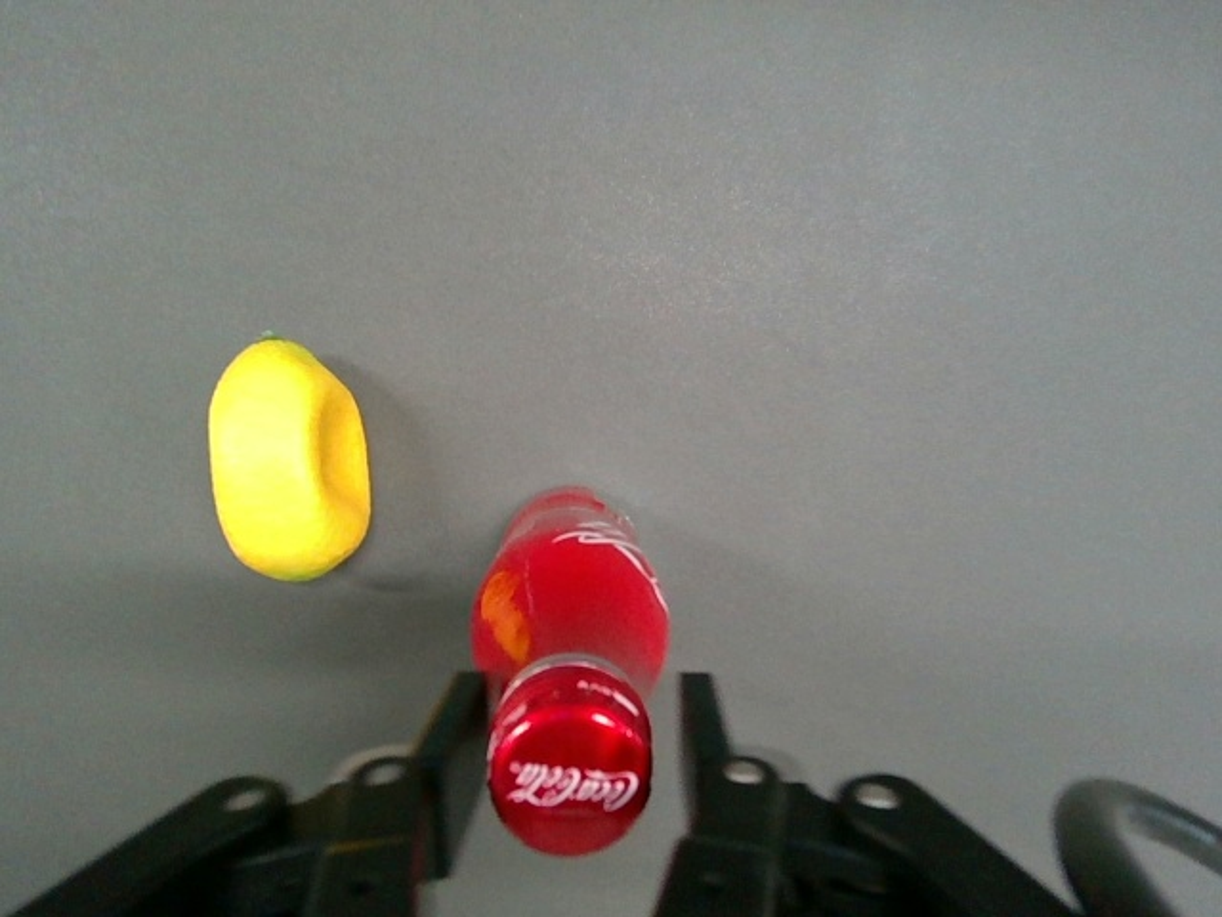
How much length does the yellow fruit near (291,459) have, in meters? It measures roughly 0.081 m.
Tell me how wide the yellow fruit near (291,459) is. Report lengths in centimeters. 5.3 cm wide.
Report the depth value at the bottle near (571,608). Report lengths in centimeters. The depth is 14.6 cm.
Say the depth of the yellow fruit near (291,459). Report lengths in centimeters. Maybe 22.9 cm.
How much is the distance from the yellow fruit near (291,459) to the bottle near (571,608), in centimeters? About 12.9 cm.
